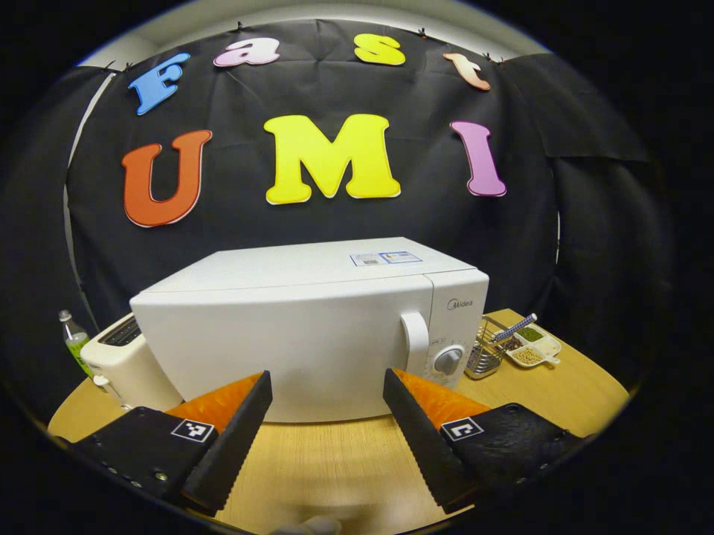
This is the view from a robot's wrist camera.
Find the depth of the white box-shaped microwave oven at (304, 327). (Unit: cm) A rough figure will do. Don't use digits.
Twenty centimetres
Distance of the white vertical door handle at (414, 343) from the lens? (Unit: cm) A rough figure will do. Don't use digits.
Twenty centimetres
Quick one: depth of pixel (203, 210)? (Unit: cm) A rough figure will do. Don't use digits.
Forty-eight centimetres
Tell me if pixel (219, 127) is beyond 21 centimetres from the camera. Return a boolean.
True
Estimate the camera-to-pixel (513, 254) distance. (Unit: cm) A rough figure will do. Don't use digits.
Seventy centimetres
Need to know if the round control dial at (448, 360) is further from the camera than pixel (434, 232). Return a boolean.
False
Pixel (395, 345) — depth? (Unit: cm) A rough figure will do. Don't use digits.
Twenty-two centimetres
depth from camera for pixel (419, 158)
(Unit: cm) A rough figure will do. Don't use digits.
Fifty-nine centimetres
